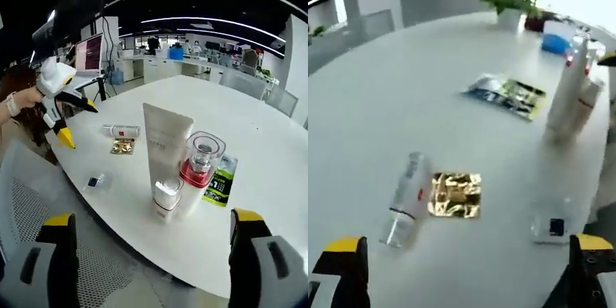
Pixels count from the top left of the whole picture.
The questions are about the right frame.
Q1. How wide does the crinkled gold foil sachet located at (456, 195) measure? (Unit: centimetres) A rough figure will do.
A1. 6 centimetres

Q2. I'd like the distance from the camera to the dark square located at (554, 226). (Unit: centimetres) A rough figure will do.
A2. 19 centimetres

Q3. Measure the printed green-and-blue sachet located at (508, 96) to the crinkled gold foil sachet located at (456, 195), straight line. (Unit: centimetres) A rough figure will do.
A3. 23 centimetres

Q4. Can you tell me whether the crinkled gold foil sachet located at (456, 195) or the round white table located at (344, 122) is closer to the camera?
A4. the crinkled gold foil sachet

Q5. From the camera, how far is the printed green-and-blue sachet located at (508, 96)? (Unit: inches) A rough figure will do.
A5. 13 inches

